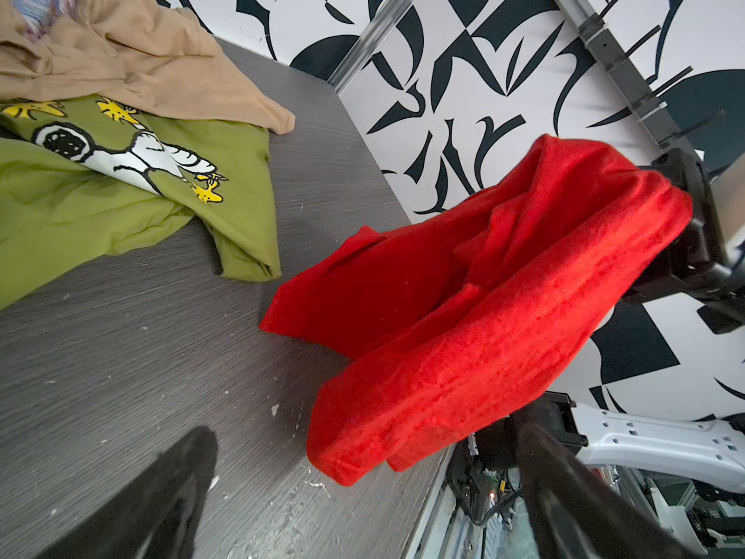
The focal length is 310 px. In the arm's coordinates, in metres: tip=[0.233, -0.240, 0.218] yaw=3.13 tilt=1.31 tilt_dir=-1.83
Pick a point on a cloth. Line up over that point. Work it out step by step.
Cloth: at (461, 305)
Where the gripper would land: (149, 519)
Error right in the picture: about 0.102 m
Error up in the picture: about 0.103 m
Picture right, in the arm's axes = (cos(yaw), sin(yaw)) = (cos(3.13), sin(3.13)) = (-1.000, 0.012)
Picture up, in the arm's axes = (-sin(yaw), cos(yaw)) = (-0.012, -1.000)
Move = error right * picture right + error up * picture up = 0.102 * (-1.000, 0.012) + 0.103 * (-0.012, -1.000) = (-0.103, -0.102) m
Target = tip + move = (0.233, -0.240) + (-0.103, -0.102) = (0.130, -0.342) m
Length of the move = sqrt((-0.103)^2 + (-0.102)^2) = 0.145 m
Lined up before moving (within 0.02 m)? 0.145 >= 0.02, so no
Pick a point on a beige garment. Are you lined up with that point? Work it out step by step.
Beige garment: at (135, 51)
Where the gripper would land: (149, 519)
Error right in the picture: about -0.180 m
Error up in the picture: about 0.355 m
Picture right, in the arm's axes = (cos(yaw), sin(yaw)) = (cos(3.13), sin(3.13)) = (-1.000, 0.012)
Picture up, in the arm's axes = (-sin(yaw), cos(yaw)) = (-0.012, -1.000)
Move = error right * picture right + error up * picture up = -0.180 * (-1.000, 0.012) + 0.355 * (-0.012, -1.000) = (0.176, -0.357) m
Target = tip + move = (0.233, -0.240) + (0.176, -0.357) = (0.409, -0.597) m
Length of the move = sqrt(0.176^2 + (-0.357)^2) = 0.398 m
Lined up (within 0.02 m)? 0.398 >= 0.02, so no
